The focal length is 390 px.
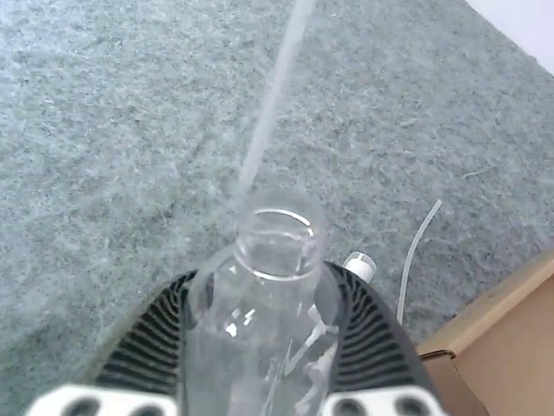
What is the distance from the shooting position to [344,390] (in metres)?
0.08

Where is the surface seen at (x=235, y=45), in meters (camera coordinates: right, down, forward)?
(-0.038, -0.124, 0.296)

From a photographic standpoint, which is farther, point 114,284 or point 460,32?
point 460,32

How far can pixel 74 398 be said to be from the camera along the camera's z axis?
0.237ft

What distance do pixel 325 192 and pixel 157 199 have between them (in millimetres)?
107

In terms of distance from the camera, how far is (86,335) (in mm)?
191

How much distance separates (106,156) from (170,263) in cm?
8.0

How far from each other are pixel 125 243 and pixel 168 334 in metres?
0.14

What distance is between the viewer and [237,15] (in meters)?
0.31

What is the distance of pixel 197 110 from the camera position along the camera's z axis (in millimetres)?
263

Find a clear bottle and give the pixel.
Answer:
[275,238]

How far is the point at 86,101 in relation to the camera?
252 millimetres

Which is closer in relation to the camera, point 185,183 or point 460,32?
point 185,183

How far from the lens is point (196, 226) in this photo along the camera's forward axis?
8.89 inches

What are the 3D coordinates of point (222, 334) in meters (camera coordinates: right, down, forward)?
(-0.018, 0.036, 0.111)

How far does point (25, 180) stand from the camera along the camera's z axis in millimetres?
221

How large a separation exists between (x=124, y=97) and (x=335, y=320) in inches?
8.54

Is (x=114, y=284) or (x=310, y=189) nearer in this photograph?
(x=114, y=284)
